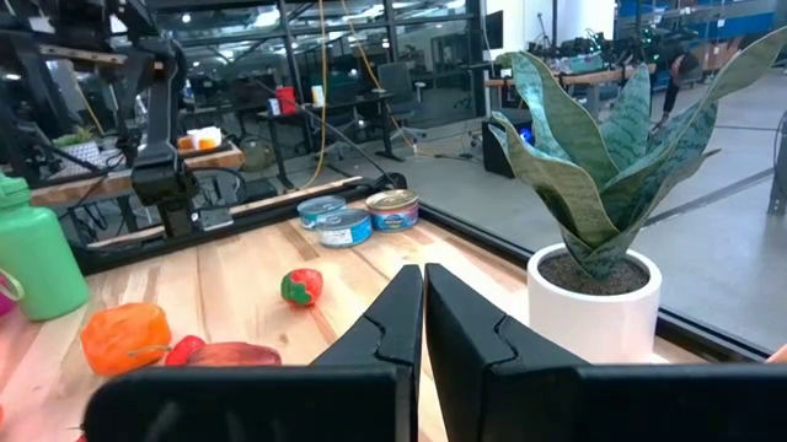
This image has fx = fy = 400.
<question>I need the orange pepper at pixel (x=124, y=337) lined up with the gripper without moving the gripper. Should I move it left or right, as it appears in the image?</question>
<answer>Right</answer>
<question>Getting the potted plant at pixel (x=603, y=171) to the orange pepper means moving it which way on screen, right or left?</question>
<answer>Left</answer>
<question>In image coordinates, must the potted plant move up or down to reach the orange pepper?</question>
<answer>Down</answer>
